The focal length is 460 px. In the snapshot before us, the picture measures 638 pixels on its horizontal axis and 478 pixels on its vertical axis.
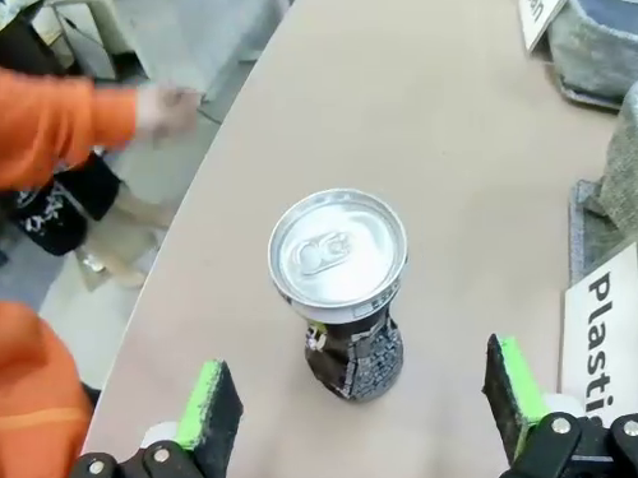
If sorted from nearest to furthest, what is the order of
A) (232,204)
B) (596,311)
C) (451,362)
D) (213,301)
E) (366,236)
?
(366,236)
(596,311)
(451,362)
(213,301)
(232,204)

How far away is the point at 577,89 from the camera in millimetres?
357

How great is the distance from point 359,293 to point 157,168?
171.3 cm

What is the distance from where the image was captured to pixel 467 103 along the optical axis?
382 mm

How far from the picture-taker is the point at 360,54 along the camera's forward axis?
44.3 cm

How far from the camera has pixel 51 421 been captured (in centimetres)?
34.6

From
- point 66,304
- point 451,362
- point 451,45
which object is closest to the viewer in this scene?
point 451,362

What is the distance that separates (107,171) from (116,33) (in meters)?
1.119

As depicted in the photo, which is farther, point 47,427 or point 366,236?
point 47,427

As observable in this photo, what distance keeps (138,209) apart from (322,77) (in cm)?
121.5

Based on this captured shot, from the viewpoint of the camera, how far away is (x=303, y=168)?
0.370 metres

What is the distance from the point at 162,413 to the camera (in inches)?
10.92

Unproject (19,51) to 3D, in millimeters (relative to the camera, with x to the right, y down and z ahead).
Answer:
(-654, -404, 799)

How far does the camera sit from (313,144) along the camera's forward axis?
1.254 ft

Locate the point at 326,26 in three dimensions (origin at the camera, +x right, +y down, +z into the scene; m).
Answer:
(0.006, -0.239, 0.483)

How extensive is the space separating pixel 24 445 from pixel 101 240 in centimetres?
119.2

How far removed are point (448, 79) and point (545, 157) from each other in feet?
0.403

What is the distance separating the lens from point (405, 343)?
278 millimetres

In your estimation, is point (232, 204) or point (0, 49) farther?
point (0, 49)

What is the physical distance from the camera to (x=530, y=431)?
3.90 inches

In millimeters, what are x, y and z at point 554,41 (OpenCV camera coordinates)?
(215, -183, 361)

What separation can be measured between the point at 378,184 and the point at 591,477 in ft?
0.920

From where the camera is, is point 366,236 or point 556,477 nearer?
point 556,477
